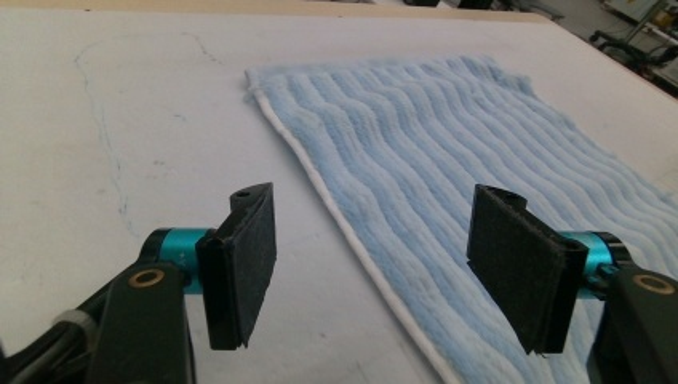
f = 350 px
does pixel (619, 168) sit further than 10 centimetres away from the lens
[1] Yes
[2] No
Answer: 1
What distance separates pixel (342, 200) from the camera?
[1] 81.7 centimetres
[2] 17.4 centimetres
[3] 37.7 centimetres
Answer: 2
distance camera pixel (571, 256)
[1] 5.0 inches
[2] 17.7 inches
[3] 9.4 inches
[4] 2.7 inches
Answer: 4
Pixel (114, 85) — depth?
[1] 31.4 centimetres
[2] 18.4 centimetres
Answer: 2
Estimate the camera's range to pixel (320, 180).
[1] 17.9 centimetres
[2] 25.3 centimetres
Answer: 1
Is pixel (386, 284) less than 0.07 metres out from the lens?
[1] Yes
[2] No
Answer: 2
